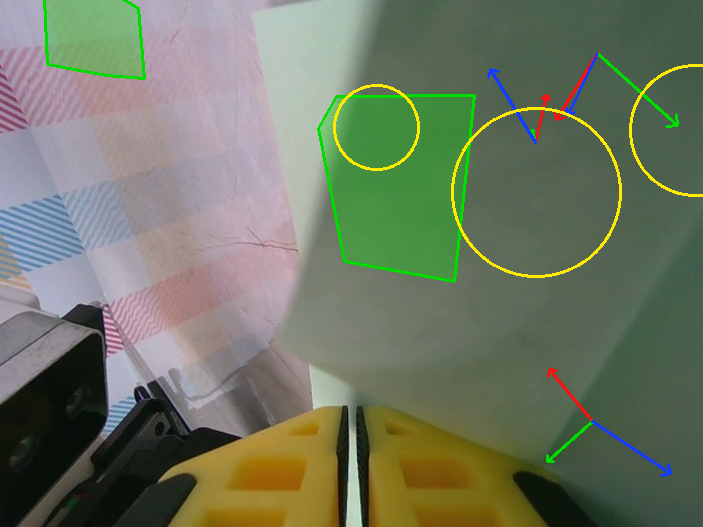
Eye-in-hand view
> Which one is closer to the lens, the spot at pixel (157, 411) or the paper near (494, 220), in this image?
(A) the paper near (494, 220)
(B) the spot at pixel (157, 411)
(A) the paper near (494, 220)
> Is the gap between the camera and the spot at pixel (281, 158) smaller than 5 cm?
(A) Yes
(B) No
(B) No
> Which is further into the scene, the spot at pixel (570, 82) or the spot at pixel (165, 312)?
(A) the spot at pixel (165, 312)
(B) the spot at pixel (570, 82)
(A) the spot at pixel (165, 312)
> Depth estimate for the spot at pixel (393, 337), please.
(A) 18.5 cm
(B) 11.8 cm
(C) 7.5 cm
(C) 7.5 cm
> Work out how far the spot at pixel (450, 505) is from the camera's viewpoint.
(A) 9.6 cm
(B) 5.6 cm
(B) 5.6 cm
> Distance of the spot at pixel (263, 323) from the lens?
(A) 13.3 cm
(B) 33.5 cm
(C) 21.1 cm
(A) 13.3 cm
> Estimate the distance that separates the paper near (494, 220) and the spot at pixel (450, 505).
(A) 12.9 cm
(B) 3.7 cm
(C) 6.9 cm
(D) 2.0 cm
(B) 3.7 cm
